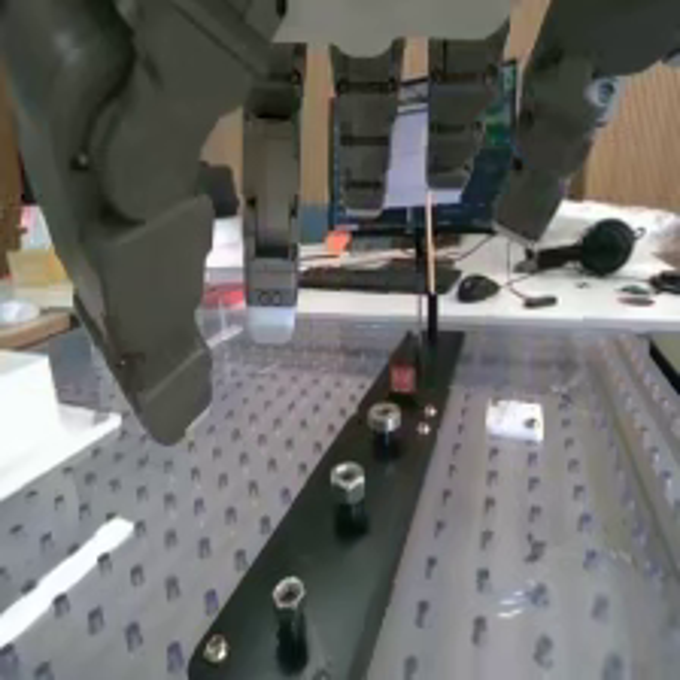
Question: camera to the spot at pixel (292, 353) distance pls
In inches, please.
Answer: 19.2 in

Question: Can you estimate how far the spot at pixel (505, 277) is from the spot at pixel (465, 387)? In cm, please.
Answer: 74.5 cm

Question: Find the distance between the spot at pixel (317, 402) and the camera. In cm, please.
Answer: 37.7 cm

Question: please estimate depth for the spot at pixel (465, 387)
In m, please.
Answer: 0.376 m

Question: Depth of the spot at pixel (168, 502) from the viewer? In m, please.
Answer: 0.269 m

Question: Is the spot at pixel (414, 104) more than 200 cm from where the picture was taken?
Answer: no

